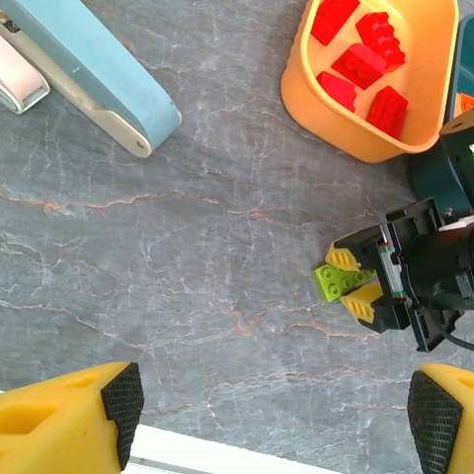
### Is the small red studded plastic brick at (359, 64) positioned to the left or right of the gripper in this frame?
right

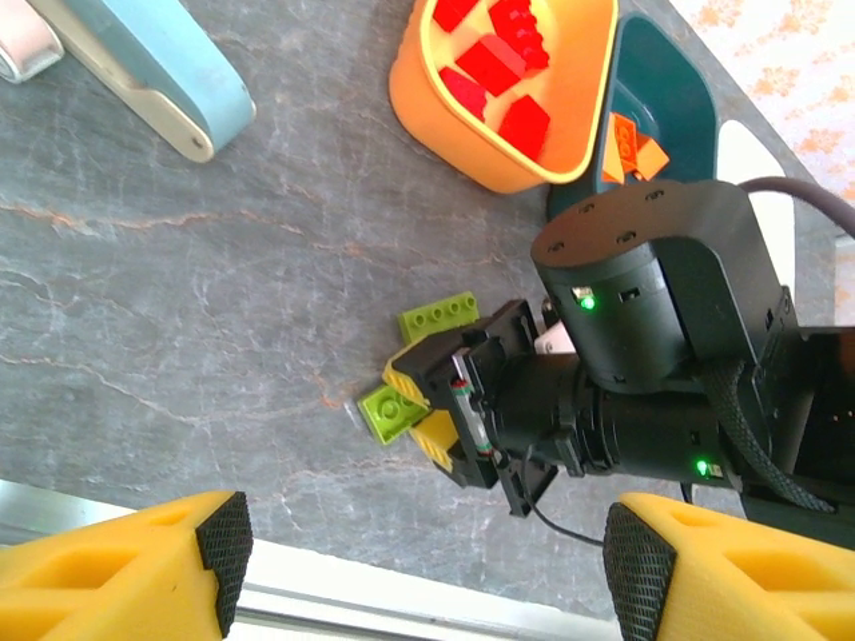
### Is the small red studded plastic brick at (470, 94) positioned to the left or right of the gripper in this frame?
right

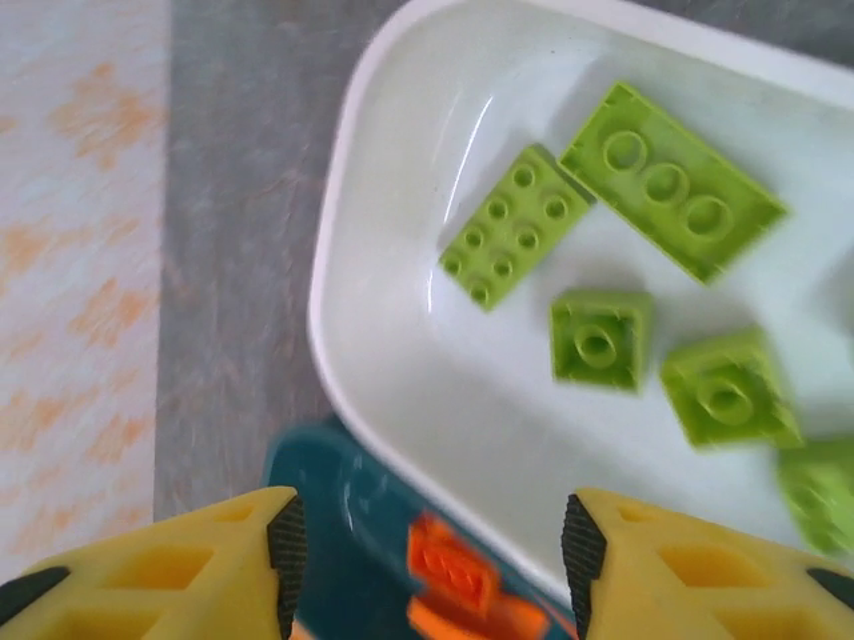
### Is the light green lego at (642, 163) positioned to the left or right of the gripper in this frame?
right

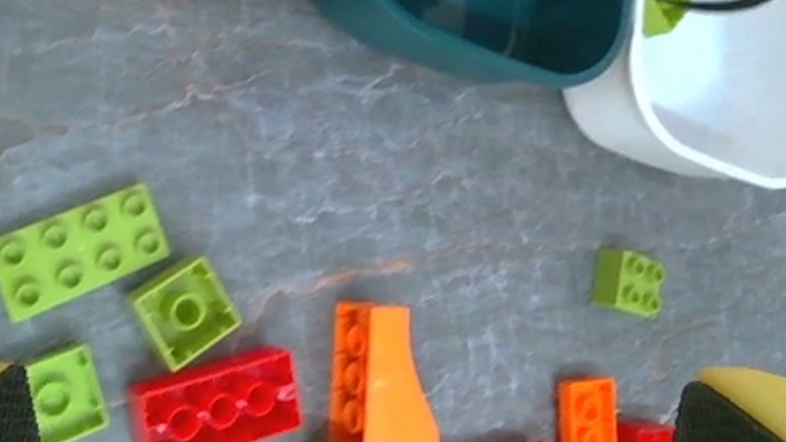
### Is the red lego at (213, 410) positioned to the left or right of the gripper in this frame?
left

